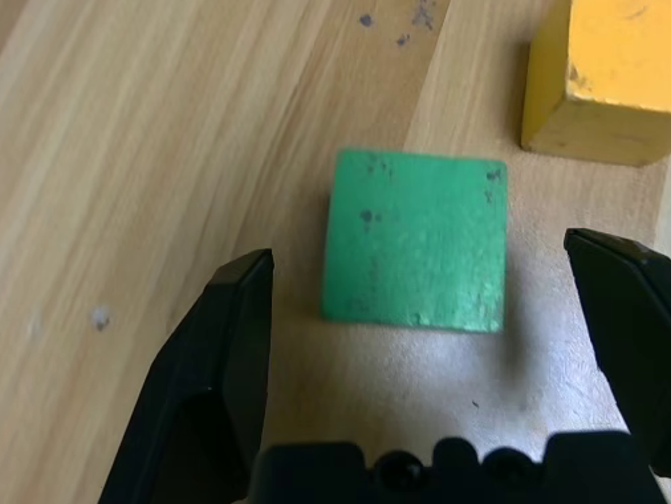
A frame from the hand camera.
Query: Can you tell how far the small matte green cube at (418,239) is from the camera, in centimeters?
Result: 12.0
Query: depth of the point at (544,410)
In centimeters, please.
Result: 14.7
Query: How far does the point at (593,498) lie from the point of view of this shot, in centimeters?
Result: 5.6
Query: whether the point at (211,484) is farther from the viewer than the point at (529,159)
Reply YES or NO.
Result: NO
